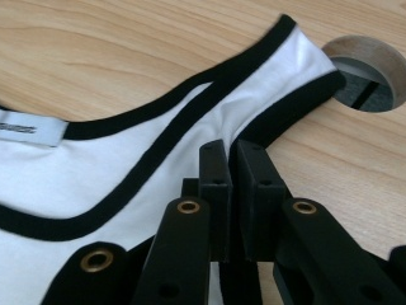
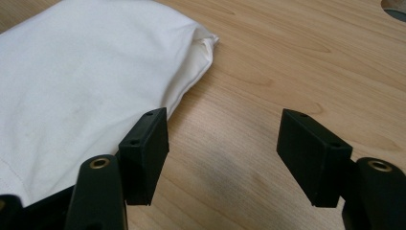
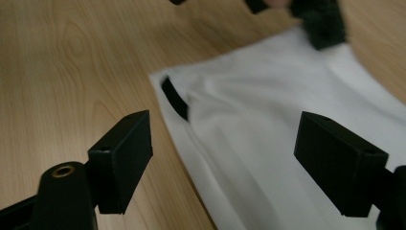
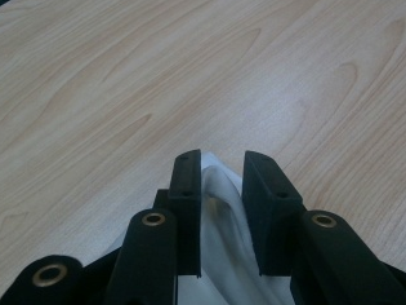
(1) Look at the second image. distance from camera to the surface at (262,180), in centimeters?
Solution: 12.8 cm
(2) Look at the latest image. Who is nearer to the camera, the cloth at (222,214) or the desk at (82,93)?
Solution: the cloth
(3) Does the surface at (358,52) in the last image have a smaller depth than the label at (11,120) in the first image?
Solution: no
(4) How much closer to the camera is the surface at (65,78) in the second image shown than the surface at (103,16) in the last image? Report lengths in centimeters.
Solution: 8.6 cm
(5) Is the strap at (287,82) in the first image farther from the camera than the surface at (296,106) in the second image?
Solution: no
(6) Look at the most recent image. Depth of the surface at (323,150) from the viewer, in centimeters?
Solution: 15.4 cm
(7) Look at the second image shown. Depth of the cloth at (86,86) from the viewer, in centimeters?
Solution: 13.5 cm
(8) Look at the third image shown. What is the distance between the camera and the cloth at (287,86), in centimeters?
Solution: 18.1 cm
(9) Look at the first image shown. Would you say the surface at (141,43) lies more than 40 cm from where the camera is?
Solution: no
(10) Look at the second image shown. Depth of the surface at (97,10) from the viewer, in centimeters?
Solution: 15.9 cm
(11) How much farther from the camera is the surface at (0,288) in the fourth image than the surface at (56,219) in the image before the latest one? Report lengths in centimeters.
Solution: 9.6 cm
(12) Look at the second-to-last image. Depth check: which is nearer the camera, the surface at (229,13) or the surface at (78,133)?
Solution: the surface at (78,133)
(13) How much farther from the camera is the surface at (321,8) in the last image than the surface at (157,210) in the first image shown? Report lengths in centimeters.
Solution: 8.3 cm
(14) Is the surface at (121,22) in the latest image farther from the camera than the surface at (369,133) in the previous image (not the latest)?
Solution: yes
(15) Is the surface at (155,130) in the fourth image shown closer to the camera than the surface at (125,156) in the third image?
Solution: no
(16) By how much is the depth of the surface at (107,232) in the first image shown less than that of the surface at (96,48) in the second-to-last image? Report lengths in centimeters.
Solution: 7.5 cm
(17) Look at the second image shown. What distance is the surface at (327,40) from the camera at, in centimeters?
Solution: 18.9 cm
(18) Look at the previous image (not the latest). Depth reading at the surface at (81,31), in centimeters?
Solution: 19.5 cm
